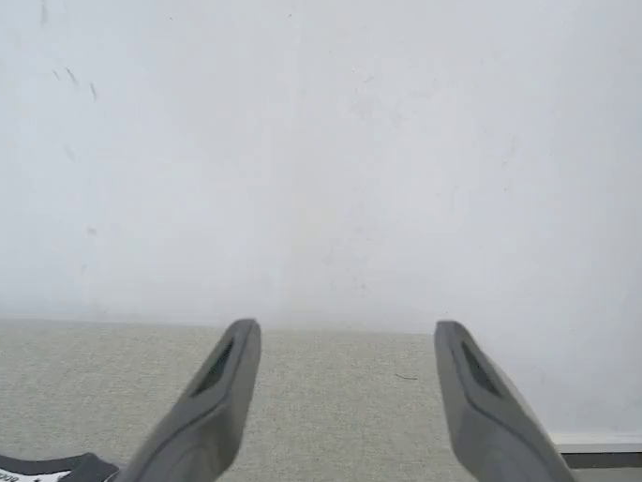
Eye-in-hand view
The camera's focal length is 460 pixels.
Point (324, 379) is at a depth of 39.5 cm.
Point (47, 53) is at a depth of 45.5 cm.
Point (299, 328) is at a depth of 60.1 cm.
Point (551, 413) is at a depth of 68.1 cm.
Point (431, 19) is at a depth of 44.3 cm.
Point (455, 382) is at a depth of 8.7 cm.
